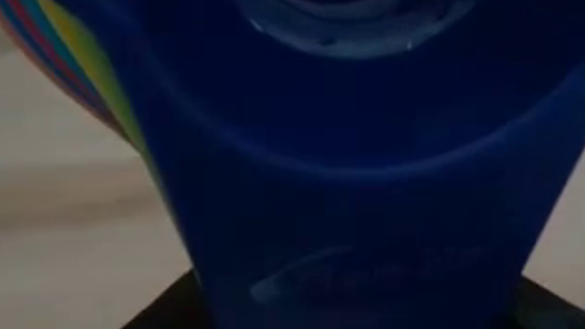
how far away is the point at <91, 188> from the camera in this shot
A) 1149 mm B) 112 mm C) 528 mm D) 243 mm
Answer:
D)
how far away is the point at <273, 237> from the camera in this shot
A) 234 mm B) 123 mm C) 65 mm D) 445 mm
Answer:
C)
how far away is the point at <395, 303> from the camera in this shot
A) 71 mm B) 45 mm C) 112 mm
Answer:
A)
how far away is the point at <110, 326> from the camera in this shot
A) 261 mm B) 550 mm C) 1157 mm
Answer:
A)
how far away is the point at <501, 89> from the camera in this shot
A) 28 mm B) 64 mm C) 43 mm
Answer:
B)
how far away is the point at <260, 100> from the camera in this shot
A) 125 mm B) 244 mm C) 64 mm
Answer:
C)
